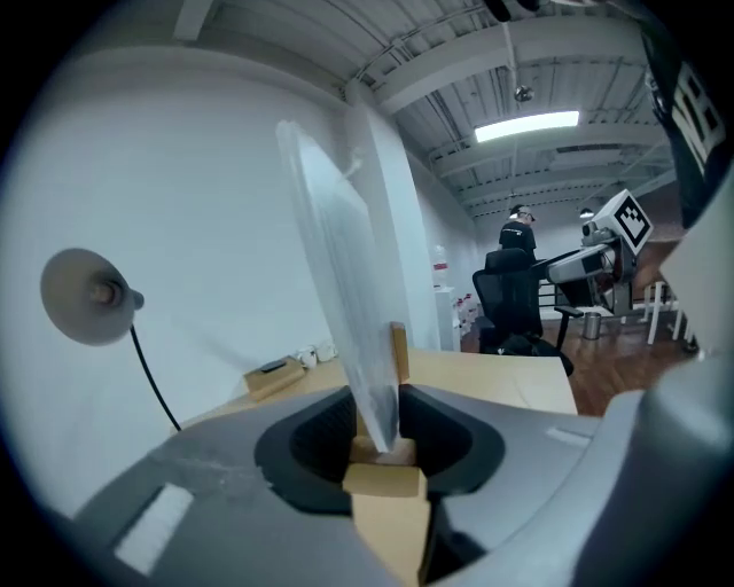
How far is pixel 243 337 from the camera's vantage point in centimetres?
60.7

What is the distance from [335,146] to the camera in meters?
1.002

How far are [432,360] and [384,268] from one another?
71.2cm

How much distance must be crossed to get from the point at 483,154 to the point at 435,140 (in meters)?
0.797

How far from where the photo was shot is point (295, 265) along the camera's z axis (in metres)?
0.802

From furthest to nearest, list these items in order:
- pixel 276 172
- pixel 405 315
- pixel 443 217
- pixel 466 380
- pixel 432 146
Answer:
pixel 443 217, pixel 432 146, pixel 405 315, pixel 276 172, pixel 466 380

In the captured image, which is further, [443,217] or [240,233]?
[443,217]

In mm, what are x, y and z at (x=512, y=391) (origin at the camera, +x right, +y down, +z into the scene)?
(380, 256, 357)

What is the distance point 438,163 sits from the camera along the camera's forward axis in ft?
7.779

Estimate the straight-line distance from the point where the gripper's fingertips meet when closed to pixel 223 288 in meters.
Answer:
0.739

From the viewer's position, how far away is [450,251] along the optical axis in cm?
279.6

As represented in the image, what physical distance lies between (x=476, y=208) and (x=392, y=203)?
182.31 inches

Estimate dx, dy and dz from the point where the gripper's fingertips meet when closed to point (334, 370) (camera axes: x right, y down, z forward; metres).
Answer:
(-0.164, 0.262, 0.588)

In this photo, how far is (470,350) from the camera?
1.991 m

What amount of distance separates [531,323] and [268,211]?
67.09 inches

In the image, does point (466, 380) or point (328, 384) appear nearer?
point (466, 380)

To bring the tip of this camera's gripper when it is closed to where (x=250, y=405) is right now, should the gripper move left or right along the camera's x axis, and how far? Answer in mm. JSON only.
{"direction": "left", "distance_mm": 447}

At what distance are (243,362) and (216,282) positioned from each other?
0.340 meters

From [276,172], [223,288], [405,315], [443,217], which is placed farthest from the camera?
[443,217]

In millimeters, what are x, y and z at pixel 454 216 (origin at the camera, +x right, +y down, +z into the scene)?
(1762, -1710, 3264)

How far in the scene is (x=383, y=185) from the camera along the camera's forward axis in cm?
102.7

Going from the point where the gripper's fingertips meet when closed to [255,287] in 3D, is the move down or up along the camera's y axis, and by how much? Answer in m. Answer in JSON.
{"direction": "up", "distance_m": 0.095}

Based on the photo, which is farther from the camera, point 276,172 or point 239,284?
point 276,172

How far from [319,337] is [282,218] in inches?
25.04

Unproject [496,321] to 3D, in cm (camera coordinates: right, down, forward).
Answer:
(90.7, 17.9, 109.9)

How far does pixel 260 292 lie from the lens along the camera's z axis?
2.208ft

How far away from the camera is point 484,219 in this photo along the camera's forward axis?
4130 millimetres
